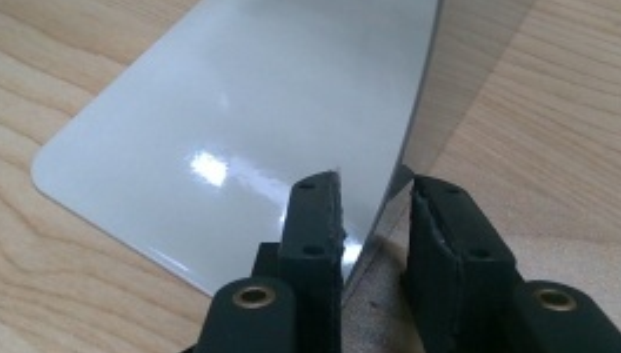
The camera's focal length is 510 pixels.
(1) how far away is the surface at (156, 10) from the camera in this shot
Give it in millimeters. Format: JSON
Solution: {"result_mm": 161}
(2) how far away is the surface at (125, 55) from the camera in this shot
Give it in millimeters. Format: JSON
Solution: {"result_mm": 151}
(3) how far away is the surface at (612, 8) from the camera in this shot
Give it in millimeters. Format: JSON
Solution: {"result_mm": 156}
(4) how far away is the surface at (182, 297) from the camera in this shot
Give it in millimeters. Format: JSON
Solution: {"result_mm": 109}
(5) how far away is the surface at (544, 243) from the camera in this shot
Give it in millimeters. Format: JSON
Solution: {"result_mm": 113}
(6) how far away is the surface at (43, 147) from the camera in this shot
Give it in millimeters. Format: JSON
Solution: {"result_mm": 133}
